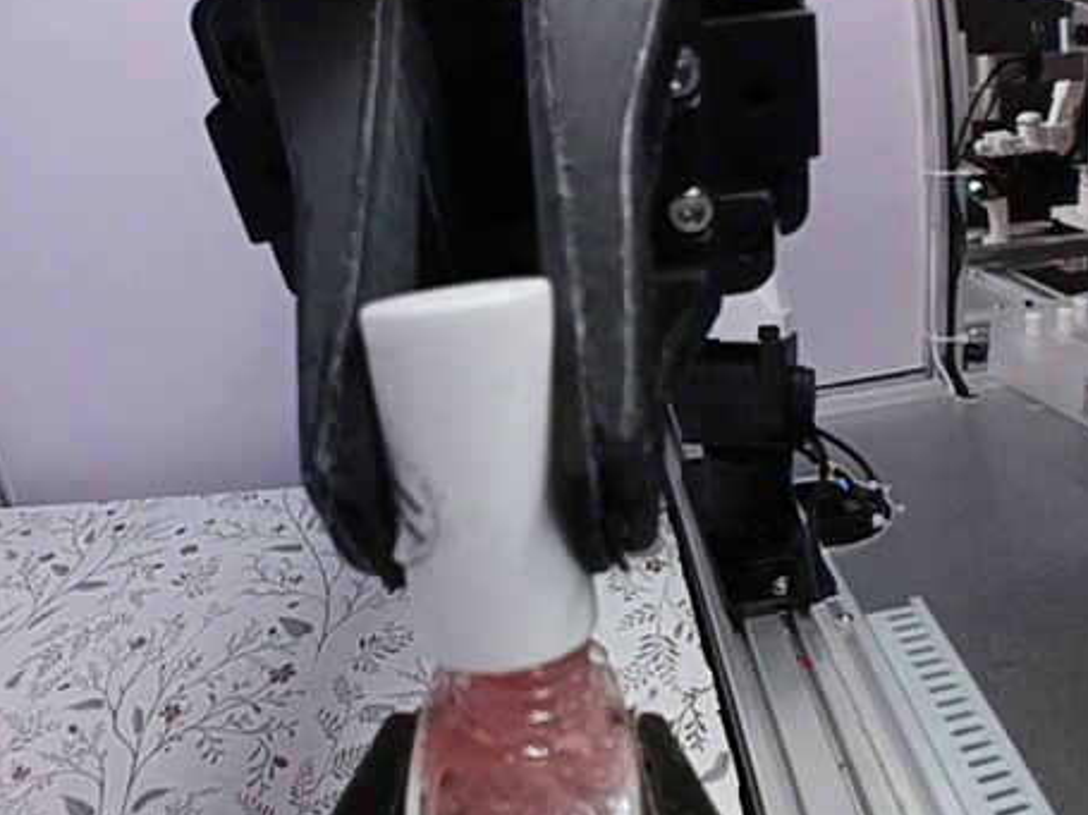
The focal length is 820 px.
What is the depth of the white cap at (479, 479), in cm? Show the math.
Actual span ≈ 1.2 cm
Edges: (397, 491), (549, 469)
Span in pixels = sqrt((549 - 397)^2 + (491 - 469)^2) = 154 px
Depth = focal length * actual span / span in pixels = 820 * 1.2 / 154 = 6.4 cm
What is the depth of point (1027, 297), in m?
0.902
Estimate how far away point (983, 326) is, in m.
0.705
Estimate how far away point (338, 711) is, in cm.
42.6
